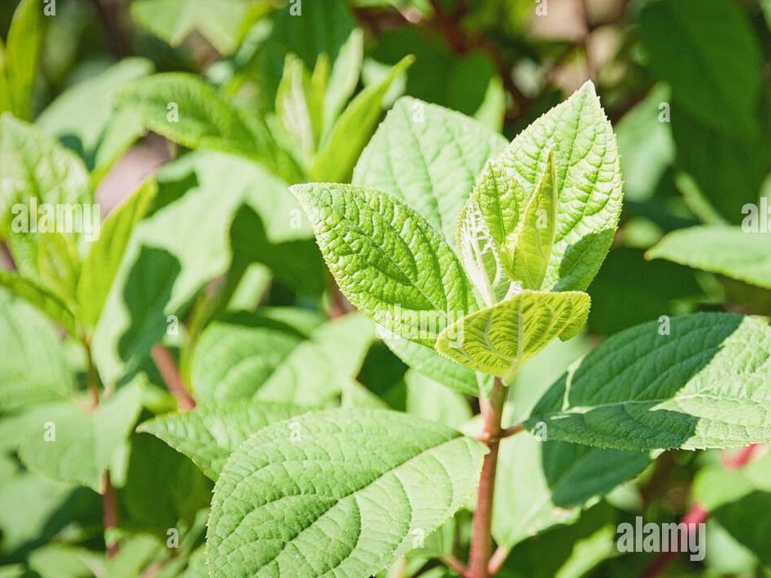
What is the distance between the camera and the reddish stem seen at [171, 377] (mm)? About 365 mm
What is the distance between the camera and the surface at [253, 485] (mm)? About 253 mm
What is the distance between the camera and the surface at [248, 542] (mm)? About 245 mm
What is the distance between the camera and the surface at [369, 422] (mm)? About 273 mm
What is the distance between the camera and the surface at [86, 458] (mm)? About 313 mm
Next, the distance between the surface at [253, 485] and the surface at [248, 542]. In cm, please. About 1.3 cm
